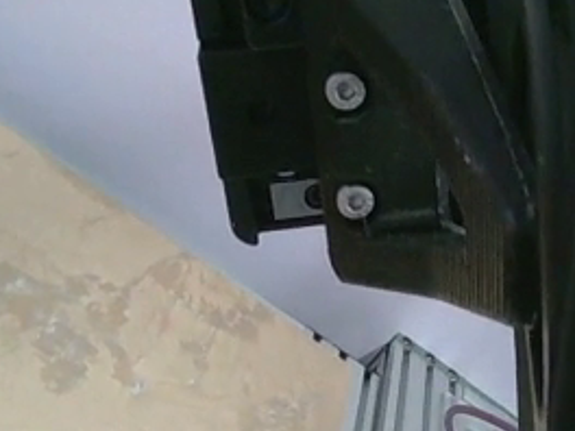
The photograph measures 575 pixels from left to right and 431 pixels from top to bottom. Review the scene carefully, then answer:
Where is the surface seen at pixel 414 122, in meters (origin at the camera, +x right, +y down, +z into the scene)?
(0.018, -0.013, 0.123)

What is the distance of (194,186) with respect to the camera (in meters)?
0.799

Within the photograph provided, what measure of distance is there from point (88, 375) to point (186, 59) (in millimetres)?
303

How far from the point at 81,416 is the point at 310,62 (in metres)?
0.429

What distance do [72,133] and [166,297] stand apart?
0.203 m

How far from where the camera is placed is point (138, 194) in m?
0.810

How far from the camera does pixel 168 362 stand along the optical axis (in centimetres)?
61.8

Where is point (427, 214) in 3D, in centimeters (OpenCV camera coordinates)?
(2.5, 0.0, 15.3)

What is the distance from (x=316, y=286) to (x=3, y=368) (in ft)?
1.158

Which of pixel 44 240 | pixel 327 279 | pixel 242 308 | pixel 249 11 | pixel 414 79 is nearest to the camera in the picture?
pixel 414 79

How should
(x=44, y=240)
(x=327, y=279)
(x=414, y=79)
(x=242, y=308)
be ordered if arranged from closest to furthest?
(x=414, y=79), (x=44, y=240), (x=242, y=308), (x=327, y=279)

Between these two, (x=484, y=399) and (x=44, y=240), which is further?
(x=484, y=399)

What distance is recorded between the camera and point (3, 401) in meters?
0.509

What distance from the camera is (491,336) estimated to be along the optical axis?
83.4cm

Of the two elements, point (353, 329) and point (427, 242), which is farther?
point (353, 329)

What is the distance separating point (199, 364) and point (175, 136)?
0.763ft

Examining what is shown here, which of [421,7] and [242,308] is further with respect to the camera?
[242,308]

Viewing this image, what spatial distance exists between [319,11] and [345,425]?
57.7 centimetres

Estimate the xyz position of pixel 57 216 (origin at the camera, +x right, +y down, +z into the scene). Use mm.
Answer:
(-171, 3, 673)

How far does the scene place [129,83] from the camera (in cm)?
76.8

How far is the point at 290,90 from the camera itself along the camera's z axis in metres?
0.172

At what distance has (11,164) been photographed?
27.21 inches

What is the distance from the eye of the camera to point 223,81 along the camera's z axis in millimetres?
173
